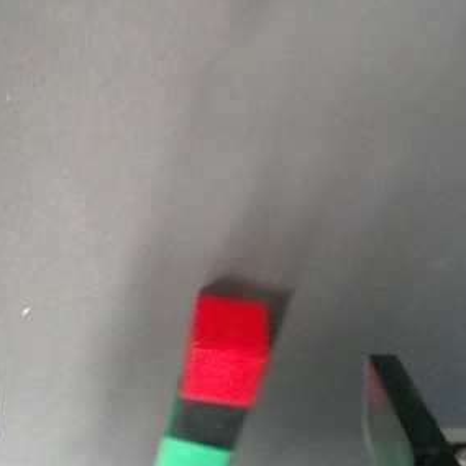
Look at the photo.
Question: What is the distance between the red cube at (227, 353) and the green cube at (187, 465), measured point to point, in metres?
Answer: 0.077

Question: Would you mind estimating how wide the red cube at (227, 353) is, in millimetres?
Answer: 35

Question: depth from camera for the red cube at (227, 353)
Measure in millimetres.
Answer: 285

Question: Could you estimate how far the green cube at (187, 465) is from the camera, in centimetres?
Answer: 31.8

